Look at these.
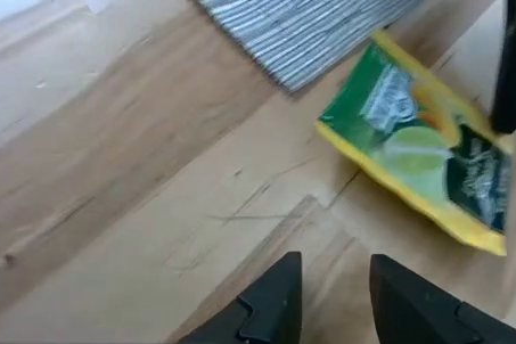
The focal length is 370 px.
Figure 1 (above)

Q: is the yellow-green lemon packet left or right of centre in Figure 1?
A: Right
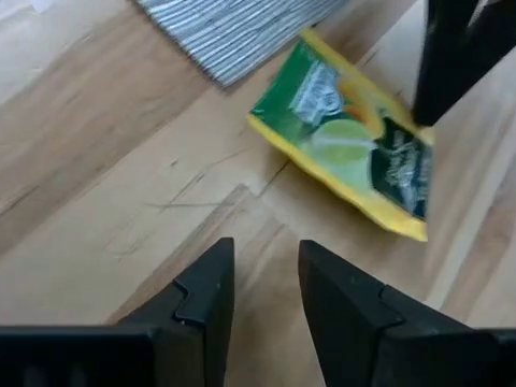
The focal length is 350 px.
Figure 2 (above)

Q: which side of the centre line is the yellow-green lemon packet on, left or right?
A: Right
